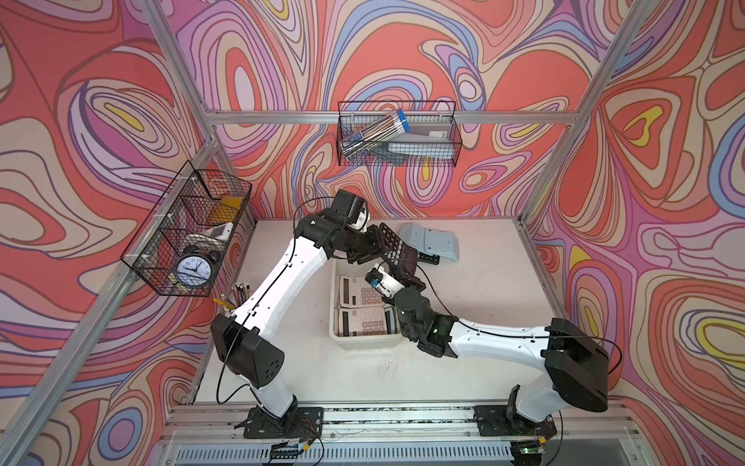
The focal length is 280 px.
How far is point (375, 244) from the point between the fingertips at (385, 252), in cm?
10.8
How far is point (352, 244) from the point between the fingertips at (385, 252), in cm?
15.9
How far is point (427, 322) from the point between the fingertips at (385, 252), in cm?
22.7
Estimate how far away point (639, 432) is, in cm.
73.4
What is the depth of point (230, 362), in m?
0.47
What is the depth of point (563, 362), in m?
0.43
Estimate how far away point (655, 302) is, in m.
0.68
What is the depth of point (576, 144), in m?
0.95
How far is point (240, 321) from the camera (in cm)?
44.3
